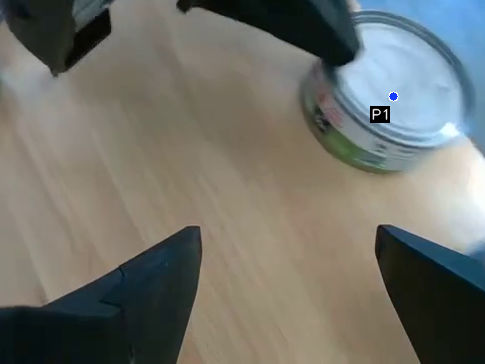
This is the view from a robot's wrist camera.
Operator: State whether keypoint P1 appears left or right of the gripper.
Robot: right
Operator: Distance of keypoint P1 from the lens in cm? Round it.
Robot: 16
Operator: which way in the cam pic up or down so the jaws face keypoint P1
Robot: up
